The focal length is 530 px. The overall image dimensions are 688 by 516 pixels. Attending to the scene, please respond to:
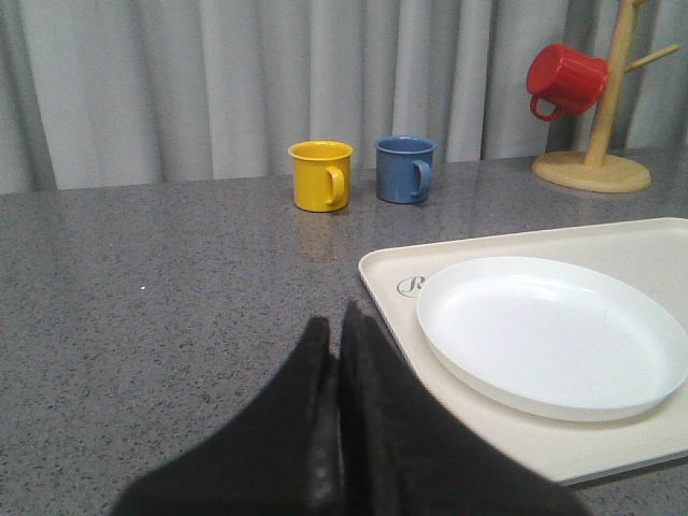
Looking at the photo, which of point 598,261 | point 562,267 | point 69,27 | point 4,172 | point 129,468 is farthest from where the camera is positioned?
point 4,172

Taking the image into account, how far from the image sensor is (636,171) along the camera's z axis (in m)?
0.728

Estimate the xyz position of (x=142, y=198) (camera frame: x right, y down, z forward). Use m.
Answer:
(-0.258, -0.046, 0.674)

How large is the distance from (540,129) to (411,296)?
493 mm

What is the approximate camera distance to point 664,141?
2.899 feet

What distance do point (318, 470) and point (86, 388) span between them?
0.336m

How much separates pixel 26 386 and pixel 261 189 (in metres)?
0.400

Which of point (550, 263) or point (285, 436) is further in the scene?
point (550, 263)

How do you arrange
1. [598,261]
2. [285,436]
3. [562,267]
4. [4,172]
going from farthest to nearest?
[4,172] → [598,261] → [562,267] → [285,436]

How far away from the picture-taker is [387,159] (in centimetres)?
63.9

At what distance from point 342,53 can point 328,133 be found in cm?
11.0

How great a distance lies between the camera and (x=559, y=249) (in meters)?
0.531

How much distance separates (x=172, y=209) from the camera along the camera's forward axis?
2.100ft

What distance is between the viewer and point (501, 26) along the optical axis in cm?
76.2

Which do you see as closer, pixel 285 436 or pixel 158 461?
pixel 285 436

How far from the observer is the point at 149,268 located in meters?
0.503

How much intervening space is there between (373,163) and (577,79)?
0.294 metres

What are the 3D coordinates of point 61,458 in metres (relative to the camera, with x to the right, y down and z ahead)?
(-0.159, 0.126, 0.298)

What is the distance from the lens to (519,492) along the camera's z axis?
5.9 cm

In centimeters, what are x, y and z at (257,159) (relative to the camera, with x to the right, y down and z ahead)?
(-12.3, -10.5, 74.1)

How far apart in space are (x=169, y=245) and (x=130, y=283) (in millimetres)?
79

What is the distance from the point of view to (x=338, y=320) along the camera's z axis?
421 mm

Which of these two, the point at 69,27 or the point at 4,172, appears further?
the point at 4,172
